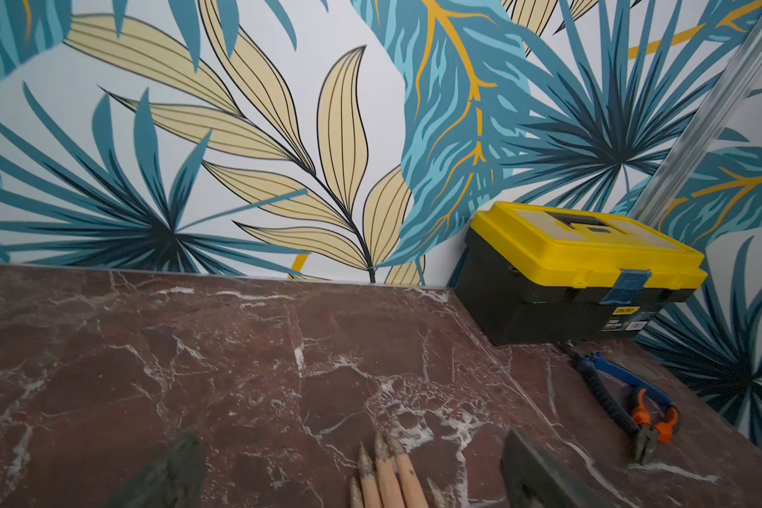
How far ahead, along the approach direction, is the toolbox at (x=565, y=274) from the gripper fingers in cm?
29.9 centimeters

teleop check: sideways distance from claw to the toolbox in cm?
right by 28.8 centimeters

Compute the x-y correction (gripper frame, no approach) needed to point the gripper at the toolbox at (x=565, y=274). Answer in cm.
right by 28.8 centimeters, down by 10.0 centimeters

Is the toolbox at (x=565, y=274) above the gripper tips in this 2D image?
yes

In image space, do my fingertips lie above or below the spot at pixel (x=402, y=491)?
above

